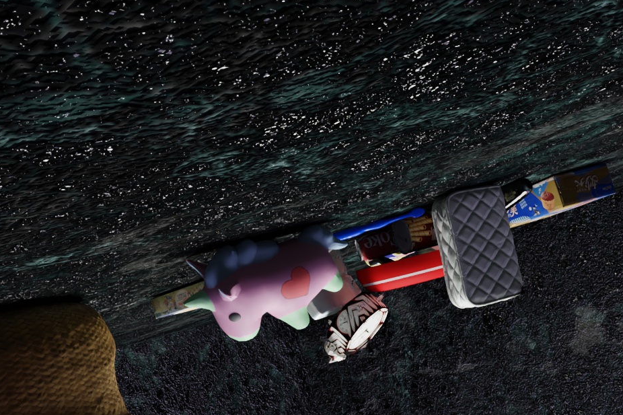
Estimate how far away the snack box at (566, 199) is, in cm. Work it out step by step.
Edges: (507, 212), (610, 175)
Real size ≈ 23.5 cm
Size in the image = √((610 - 507)² + (212 - 175)²) = 109 px
Focal length ≈ 620 px
Distance = focal length · real size / size in the image = 620 · 23.5 / 109 = 133.7 cm
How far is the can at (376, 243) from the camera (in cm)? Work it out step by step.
Edges: (356, 248), (393, 234)
Real size ≈ 7.9 cm
Size in the image = √((393 - 356)² + (248 - 234)²) = 40 px
Distance = focal length · real size / size in the image = 620 · 7.9 / 40 = 122.5 cm
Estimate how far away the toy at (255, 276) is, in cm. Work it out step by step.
Edges: (184, 303), (338, 271)
Real size ≈ 21.6 cm
Size in the image = √((338 - 184)² + (303 - 271)²) = 157 px
Distance = focal length · real size / size in the image = 620 · 21.6 / 157 = 85.3 cm
